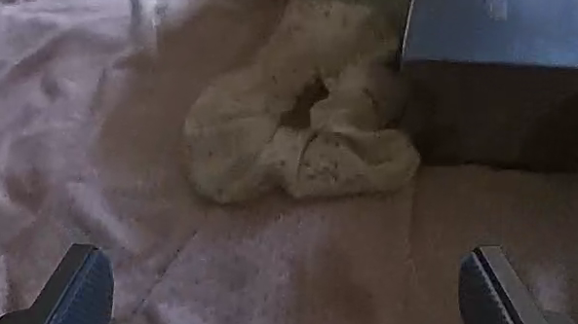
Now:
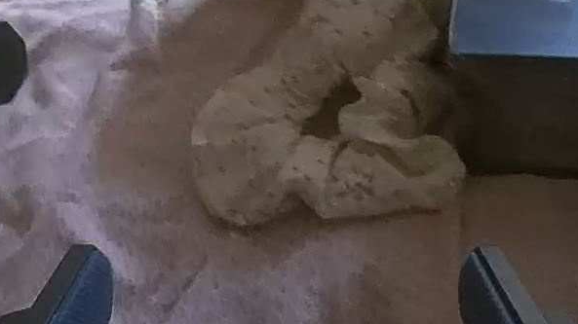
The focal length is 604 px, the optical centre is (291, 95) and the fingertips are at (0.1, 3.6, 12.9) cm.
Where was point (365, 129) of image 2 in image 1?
[333, 122]
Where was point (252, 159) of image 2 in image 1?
[236, 146]
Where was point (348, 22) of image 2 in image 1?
[320, 31]
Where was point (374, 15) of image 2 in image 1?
[343, 25]
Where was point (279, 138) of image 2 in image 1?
[259, 129]
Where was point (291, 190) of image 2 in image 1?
[268, 173]
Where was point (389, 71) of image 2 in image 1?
[354, 73]
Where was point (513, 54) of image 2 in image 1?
[458, 61]
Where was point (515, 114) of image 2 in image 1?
[461, 112]
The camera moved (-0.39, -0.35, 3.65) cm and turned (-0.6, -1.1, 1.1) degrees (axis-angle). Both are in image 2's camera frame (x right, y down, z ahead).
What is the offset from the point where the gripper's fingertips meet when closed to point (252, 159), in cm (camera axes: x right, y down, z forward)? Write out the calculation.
Same point in image 1: (236, 146)
Lens distortion: small
Without the rotation = (236, 146) rotated by (0.6, 1.1, -1.1) degrees = (249, 140)
Parallax in y = 140 - 159 = -19 px
Pixels from centre = 140 - 95 = 45 px
Depth = (focal length * move down - pixels from centre * move ahead) / parallax = (604 * (-0.35) - 45 * 3.65) / (-19) = (-211.4 - 164.25) / (-19) = -375.65 / (-19) = 19.8 cm
Right of the camera = (x - centre x) * depth / focal length = (252 - 291) * 19.8 / 604 = -1.3 cm
Down from the camera = (y - centre y) * depth / focal length = (159 - 95) * 19.8 / 604 = 2.1 cm
From the fingertips = (right, down, depth) - fingertips = (-1.3, 2.1, 19.8) - (0.1, 3.6, 12.9) = (-1.4, -1.5, 6.9) cm
Between the fingers? no
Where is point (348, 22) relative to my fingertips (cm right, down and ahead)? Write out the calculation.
Same point in image 1: (320, 31)
Lens distortion: small
Without the rotation = (320, 31) rotated by (0.6, 1.1, -1.1) degrees = (330, 24)
Parallax in x = 330 - 348 = -18 px
Pixels from centre = 330 - 291 = 39 px
Depth = (focal length * move right - pixels from centre * move ahead) / parallax = (604 * (-0.39) - 39 * 3.65) / (-18) = (-235.56 - 142.35) / (-18) = -377.91 / (-18) = 21.0 cm
Right of the camera = (x - centre x) * depth / focal length = (348 - 291) * 21.0 / 604 = 2.0 cm
Down from the camera = (y - centre y) * depth / focal length = (22 - 95) * 21.0 / 604 = -2.5 cm
From the fingertips = (right, down, depth) - fingertips = (2.0, -2.5, 21.0) - (0.1, 3.6, 12.9) = (1.9, -6.1, 8.1) cm
Between the fingers? no
